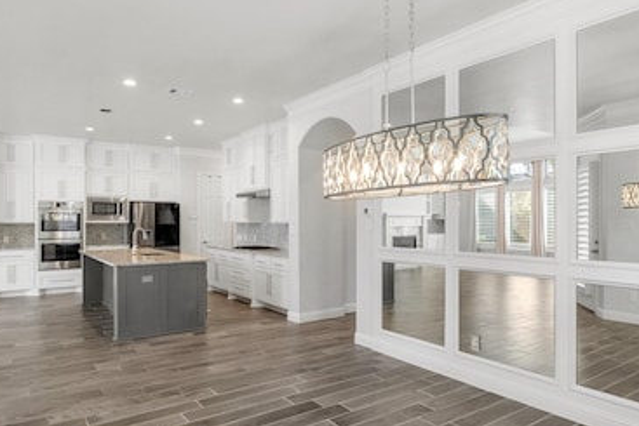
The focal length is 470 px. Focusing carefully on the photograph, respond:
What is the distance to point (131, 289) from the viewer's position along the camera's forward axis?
17.1ft

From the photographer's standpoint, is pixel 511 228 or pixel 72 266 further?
pixel 72 266

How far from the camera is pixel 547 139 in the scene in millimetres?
3230

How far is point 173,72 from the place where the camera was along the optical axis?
4.77 meters

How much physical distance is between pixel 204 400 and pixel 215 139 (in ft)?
19.5

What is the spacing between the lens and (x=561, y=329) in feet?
10.1

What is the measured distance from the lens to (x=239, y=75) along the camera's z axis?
4.83 m

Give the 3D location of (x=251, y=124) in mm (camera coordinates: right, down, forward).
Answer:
(-1020, -1343, 7219)

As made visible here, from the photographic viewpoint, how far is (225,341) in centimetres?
505

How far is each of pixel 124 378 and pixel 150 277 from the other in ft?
5.27

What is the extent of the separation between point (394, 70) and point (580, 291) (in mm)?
2519

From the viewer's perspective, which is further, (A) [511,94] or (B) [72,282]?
(B) [72,282]

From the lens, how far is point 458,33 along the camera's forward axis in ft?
12.3

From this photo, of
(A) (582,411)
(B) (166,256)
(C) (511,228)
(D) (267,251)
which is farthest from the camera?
(D) (267,251)

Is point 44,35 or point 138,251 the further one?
point 138,251

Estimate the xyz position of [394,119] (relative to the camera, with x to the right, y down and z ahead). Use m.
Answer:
(0.74, -0.91, 4.59)

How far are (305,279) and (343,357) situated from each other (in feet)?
5.76

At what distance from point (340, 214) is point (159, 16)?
354cm

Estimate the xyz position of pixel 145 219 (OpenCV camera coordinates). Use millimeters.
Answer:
(-3259, 143, 8947)

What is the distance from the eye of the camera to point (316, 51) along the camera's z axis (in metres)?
4.17

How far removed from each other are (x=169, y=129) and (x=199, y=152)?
6.56ft

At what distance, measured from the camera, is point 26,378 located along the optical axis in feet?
12.8

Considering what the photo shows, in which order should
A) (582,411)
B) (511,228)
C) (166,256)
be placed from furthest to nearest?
1. (166,256)
2. (511,228)
3. (582,411)
